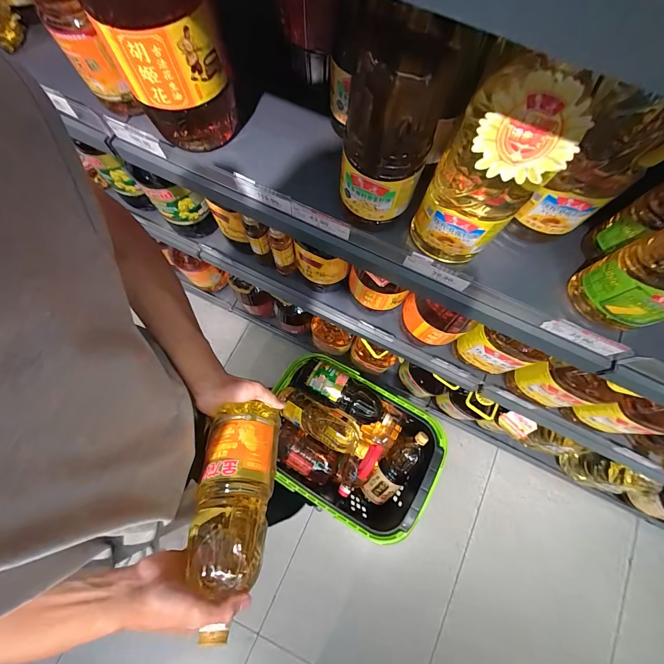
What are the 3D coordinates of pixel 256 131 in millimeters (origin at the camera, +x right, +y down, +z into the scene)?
(-134, -352, 548)

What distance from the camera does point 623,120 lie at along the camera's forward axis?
0.320 m

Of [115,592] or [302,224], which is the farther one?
[302,224]

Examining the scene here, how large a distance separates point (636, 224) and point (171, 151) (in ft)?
2.286

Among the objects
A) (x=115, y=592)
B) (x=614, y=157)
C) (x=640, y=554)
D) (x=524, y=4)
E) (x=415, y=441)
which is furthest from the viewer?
(x=640, y=554)

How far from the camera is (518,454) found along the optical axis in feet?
3.887

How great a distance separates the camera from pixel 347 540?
124.4 cm

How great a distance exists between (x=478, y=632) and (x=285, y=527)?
2.778ft

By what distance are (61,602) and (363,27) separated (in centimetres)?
70.3

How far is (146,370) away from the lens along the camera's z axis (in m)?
0.363

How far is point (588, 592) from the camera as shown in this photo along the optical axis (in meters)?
1.124

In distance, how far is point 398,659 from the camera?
43.26 inches

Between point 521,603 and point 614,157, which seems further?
point 521,603

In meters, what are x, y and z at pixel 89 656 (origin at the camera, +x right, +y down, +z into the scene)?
(-0.924, 1.236, 1.186)

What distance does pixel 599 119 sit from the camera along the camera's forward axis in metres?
0.322

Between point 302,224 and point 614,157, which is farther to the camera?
point 302,224

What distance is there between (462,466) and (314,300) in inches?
37.71

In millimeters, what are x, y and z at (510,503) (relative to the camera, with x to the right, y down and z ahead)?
(758, 730, 1321)

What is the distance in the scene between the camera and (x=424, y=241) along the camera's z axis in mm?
480

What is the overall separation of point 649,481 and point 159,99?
144.9 cm

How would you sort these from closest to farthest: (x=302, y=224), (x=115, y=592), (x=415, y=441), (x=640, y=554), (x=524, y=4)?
(x=524, y=4) → (x=115, y=592) → (x=302, y=224) → (x=415, y=441) → (x=640, y=554)

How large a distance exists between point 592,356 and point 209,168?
2.165 feet

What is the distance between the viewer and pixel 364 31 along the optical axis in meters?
0.380
